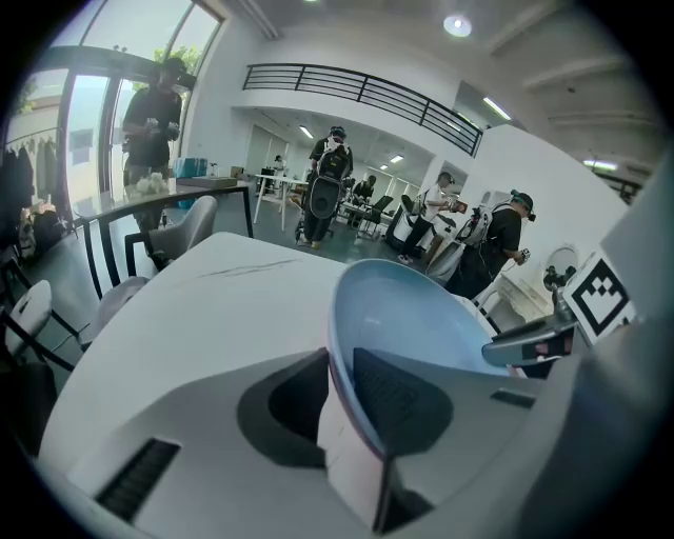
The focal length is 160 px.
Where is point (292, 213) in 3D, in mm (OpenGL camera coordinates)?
(-980, 1256, -3262)

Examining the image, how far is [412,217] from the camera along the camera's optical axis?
288.1 centimetres

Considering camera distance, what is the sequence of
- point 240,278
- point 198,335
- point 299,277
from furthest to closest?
point 299,277 → point 240,278 → point 198,335

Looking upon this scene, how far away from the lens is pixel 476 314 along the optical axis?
359 mm

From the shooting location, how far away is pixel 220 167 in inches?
130.09

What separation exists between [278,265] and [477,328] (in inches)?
11.58

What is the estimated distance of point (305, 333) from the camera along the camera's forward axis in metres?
0.17

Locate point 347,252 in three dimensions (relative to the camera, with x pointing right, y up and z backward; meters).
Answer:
(0.145, 0.287, -2.396)

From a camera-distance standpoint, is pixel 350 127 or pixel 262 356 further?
pixel 350 127

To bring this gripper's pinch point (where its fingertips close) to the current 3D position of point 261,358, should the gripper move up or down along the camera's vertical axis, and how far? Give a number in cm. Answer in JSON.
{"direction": "down", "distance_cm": 3.0}

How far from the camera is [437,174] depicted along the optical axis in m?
2.97

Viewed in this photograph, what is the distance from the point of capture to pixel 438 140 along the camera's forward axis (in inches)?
101.51

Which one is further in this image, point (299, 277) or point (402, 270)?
point (299, 277)

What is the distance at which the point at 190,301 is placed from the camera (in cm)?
14.5

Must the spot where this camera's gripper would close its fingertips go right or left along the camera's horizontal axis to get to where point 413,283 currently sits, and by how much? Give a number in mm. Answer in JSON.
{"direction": "right", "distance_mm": 78}

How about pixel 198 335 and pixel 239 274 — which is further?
pixel 239 274

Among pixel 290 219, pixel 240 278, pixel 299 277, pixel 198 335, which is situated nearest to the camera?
pixel 198 335

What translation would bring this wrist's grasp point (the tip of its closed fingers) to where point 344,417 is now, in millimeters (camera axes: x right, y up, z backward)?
(-1, -75, 1)

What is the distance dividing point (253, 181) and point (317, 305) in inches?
231.24

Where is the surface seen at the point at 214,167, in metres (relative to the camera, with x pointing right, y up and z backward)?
(-2.977, 2.499, -2.864)

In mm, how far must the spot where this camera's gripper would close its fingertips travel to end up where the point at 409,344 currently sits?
75

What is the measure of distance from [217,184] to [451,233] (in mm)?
3610

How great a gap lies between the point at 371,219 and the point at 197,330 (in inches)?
127.89

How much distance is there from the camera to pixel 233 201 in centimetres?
302.7

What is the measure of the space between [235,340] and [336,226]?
11.167 feet

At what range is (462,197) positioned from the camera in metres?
2.91

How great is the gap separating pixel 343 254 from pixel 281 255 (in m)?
2.01
